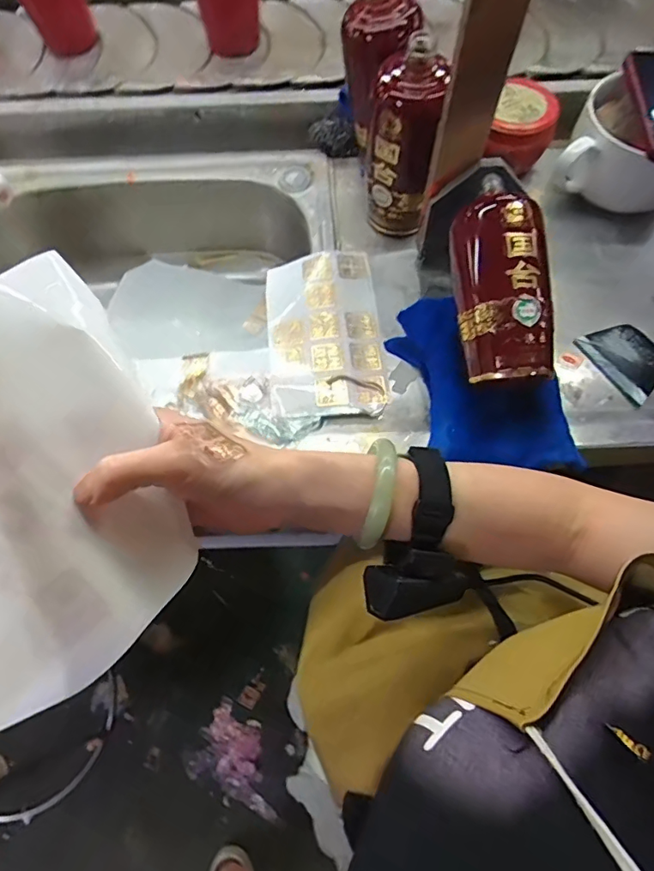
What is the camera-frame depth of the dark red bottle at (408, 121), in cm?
51.4
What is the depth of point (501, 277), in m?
0.406
